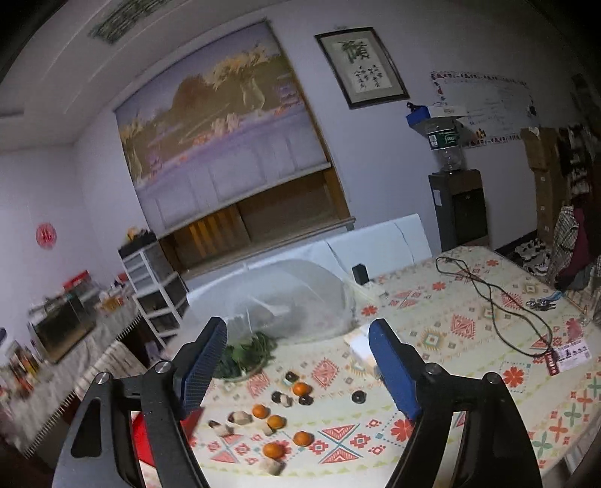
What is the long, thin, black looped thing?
A cable
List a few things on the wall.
Framed calligraphy, whiteboard, round red decoration
Seen from the camera, which is farther off, pixel x=434, y=370 or pixel x=362, y=413?
pixel x=362, y=413
Are the camera and the patterned tablecloth at x=451, y=323 separated by more than 100 centimeters?
no
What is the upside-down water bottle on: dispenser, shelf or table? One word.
Dispenser
